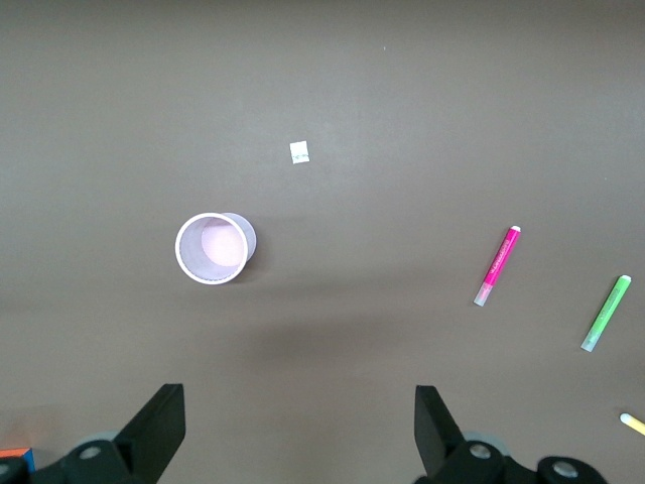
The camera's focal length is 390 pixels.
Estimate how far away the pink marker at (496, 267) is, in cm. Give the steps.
Physical size ≈ 13.3 cm
Opposite edges: (478, 305), (517, 226)
Size in the image = √((517 − 478)² + (305 − 226)²) = 88 px
Distance from the camera = focal length × physical size / size in the image = 390 × 13.3 / 88 = 58.9 cm
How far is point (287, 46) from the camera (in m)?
0.549
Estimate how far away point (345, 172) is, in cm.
57.4
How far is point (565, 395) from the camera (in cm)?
63.0
